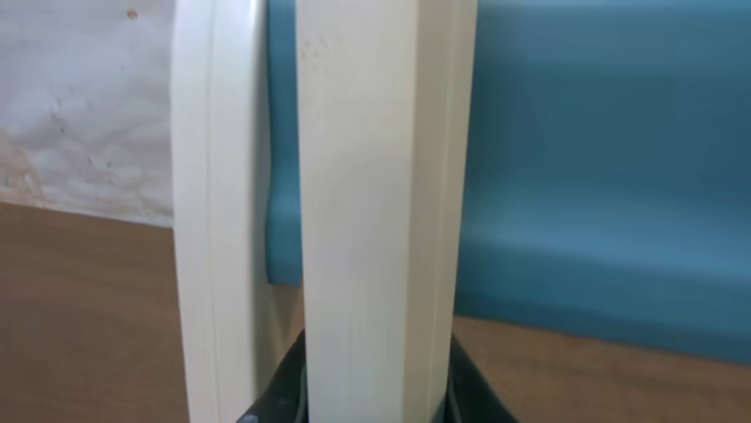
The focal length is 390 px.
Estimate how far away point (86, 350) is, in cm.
33.1
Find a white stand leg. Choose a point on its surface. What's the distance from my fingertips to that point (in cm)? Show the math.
Where the fingertips would meet: at (374, 332), depth ≈ 9.9 cm
White stand leg: at (384, 48), depth ≈ 5.3 cm
Ahead = object depth − fingertip depth = 5.3 − 9.9 = -4.6 cm
Right of the fingertips ≈ 0.1 cm
Down from the fingertips ≈ -5.3 cm
Total distance = √(ahead² + right² + down²) = √((-4.6)² + 0.1² + (-5.3)²) = 7.0 cm
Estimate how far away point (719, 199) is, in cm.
7.2
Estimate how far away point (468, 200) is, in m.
0.079
